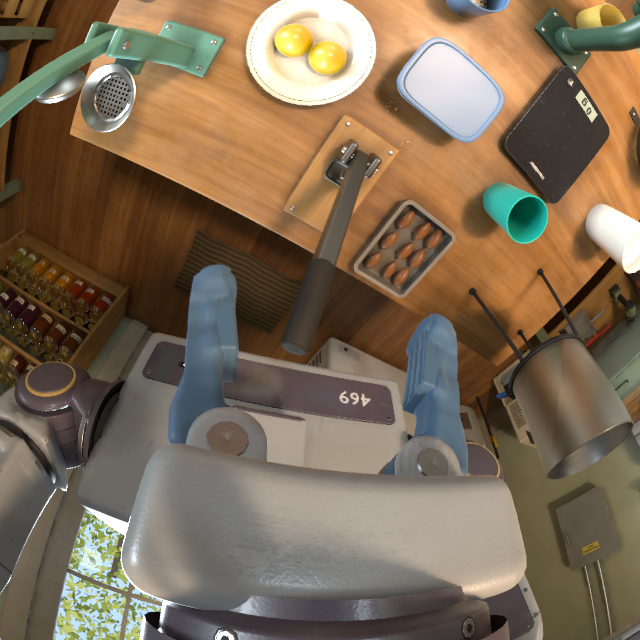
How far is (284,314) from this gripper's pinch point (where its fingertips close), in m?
1.582

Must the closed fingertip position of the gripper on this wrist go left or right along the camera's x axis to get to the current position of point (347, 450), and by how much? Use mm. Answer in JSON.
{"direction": "right", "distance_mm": 22}

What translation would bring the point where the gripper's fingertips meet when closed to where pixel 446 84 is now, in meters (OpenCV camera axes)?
(0.163, -0.307, 0.178)

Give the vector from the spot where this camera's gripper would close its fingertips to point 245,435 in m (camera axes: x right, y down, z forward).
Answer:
(-0.020, 0.029, -0.060)

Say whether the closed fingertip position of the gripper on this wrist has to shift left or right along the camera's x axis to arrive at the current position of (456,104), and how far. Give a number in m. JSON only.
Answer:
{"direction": "right", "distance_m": 0.180}

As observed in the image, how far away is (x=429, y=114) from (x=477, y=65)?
10.8 centimetres

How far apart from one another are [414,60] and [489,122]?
135mm

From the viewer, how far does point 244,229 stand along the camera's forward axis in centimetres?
139.4

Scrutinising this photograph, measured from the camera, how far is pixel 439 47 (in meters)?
0.268

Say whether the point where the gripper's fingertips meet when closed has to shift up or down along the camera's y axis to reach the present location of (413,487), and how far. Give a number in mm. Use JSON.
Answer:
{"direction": "down", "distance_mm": 33}

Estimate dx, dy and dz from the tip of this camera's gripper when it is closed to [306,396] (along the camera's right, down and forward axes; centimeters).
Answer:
(-1.7, 8.1, 18.1)

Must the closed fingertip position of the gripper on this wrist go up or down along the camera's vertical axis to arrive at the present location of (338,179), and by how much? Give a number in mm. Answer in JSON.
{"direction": "up", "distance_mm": 204}

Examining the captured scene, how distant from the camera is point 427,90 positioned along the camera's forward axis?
31.0 cm

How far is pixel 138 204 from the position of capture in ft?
4.231

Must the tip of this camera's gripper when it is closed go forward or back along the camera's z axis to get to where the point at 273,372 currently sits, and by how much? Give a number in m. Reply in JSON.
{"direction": "forward", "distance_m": 0.194}

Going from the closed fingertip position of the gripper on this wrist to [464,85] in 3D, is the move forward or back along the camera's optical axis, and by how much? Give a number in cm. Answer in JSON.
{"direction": "forward", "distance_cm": 17.5}

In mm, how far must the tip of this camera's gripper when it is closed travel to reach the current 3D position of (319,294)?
142

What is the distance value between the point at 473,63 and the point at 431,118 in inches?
4.26

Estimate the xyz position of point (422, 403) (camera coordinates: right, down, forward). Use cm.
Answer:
(3.4, 2.7, 9.5)

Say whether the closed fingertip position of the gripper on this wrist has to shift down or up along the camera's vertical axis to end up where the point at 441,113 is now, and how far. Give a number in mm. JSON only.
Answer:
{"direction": "up", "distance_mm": 273}
